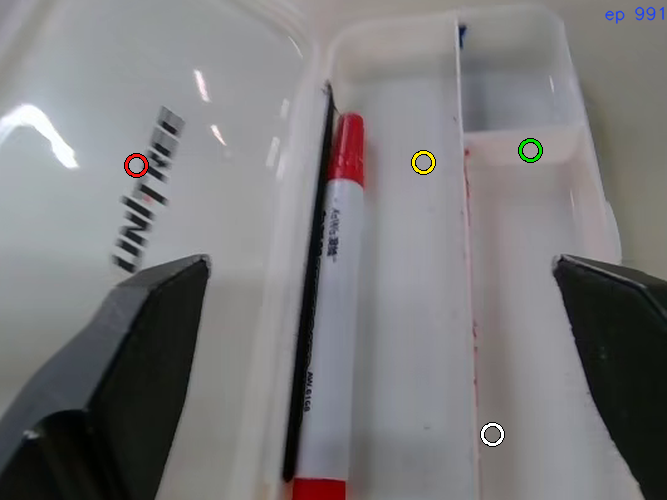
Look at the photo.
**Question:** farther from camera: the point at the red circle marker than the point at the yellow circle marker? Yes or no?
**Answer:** no

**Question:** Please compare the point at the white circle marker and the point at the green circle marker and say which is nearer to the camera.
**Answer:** the point at the white circle marker

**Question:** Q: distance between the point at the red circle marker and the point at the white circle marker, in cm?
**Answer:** 12 cm

